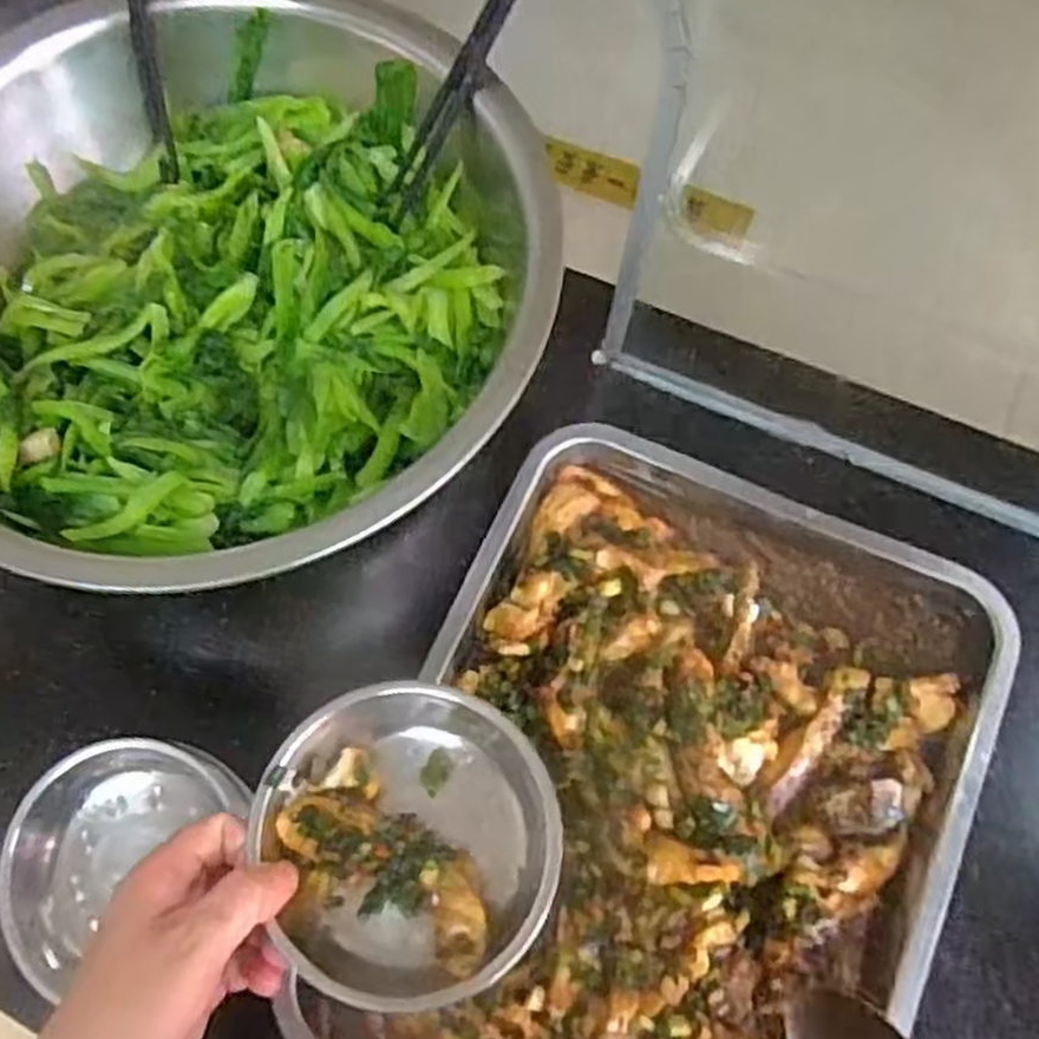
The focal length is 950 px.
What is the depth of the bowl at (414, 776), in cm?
42.4
